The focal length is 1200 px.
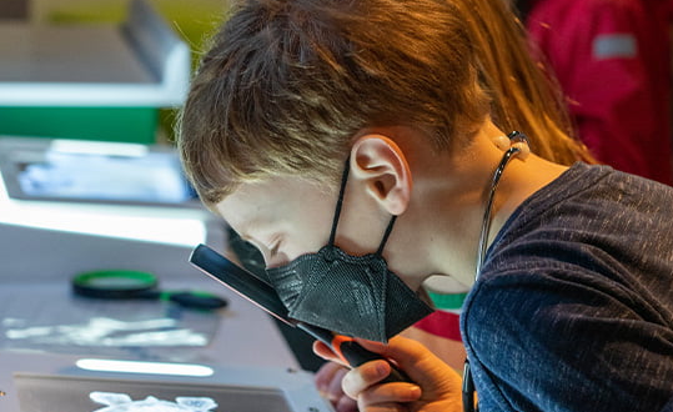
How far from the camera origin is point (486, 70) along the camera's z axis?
1.19 m

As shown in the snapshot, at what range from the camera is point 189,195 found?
1815mm

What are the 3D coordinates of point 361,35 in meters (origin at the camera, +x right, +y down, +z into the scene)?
(0.02, -0.14, 1.00)

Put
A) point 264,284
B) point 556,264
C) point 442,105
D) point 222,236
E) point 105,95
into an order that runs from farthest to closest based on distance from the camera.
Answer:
point 105,95 > point 222,236 > point 264,284 > point 442,105 > point 556,264

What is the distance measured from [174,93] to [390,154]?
1.28 metres

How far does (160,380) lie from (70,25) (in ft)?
5.74

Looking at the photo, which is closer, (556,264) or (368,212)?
(556,264)

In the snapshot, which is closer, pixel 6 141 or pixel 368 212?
pixel 368 212

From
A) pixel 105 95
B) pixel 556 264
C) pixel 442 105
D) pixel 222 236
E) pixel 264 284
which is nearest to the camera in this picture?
pixel 556 264

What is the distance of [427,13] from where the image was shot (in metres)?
1.05

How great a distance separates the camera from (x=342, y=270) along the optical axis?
1.07 meters

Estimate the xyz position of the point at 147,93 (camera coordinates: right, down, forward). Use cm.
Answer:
(-35, -21, 224)

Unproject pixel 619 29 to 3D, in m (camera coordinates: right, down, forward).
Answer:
(0.47, -0.29, 1.96)

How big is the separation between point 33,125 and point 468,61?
1.34m

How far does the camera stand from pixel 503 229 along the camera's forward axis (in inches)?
37.3

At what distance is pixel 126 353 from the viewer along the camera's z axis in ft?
4.61

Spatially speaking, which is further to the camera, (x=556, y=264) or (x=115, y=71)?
(x=115, y=71)

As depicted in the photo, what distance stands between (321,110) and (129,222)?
2.60 ft

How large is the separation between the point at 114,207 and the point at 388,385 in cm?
68

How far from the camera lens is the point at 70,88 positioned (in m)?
2.21

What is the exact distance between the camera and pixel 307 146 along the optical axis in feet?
3.29

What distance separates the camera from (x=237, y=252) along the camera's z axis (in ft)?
4.35

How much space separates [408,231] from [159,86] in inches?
50.6
